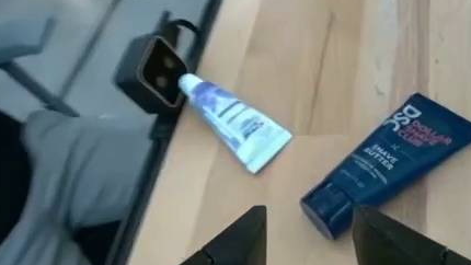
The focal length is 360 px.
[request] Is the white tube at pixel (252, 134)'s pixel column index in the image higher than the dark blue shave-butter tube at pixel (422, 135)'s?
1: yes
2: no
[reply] 2
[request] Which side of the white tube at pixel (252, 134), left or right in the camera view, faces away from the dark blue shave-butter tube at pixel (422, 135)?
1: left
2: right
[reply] 1
